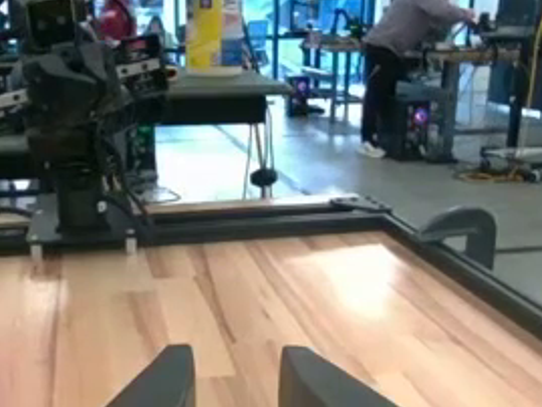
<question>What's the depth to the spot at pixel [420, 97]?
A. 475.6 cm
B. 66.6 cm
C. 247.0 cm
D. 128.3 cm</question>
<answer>A</answer>
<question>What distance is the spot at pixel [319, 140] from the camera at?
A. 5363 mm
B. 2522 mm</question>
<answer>A</answer>
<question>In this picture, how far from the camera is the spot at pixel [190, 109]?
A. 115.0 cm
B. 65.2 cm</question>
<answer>A</answer>
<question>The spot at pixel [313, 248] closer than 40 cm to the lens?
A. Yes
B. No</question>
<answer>B</answer>
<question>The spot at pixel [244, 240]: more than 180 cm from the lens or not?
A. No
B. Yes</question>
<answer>A</answer>
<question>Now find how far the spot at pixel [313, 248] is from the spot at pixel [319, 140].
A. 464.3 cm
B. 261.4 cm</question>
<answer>A</answer>
